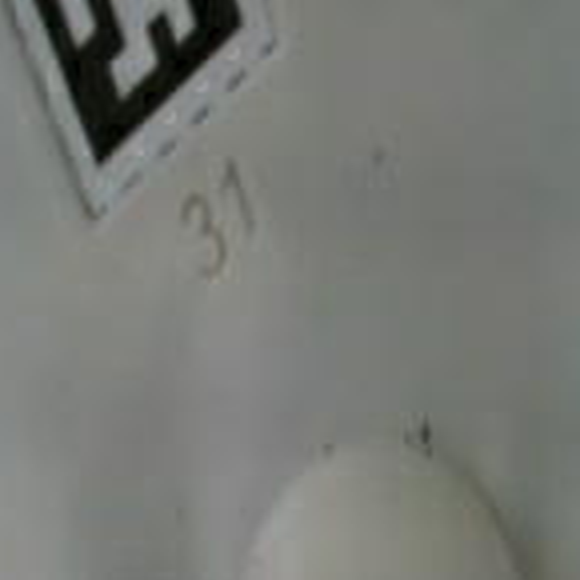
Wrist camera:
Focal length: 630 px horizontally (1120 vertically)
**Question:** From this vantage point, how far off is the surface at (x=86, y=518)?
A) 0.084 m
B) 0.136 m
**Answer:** A

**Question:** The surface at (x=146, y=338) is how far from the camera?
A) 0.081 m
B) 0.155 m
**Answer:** A

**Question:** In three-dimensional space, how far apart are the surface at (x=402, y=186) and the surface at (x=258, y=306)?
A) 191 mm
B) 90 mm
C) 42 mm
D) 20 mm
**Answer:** D

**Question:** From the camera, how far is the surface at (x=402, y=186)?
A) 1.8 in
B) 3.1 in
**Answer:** B

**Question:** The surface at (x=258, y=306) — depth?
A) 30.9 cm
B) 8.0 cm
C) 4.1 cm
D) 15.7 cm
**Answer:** B

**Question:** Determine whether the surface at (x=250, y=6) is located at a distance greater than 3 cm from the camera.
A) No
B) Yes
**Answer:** B

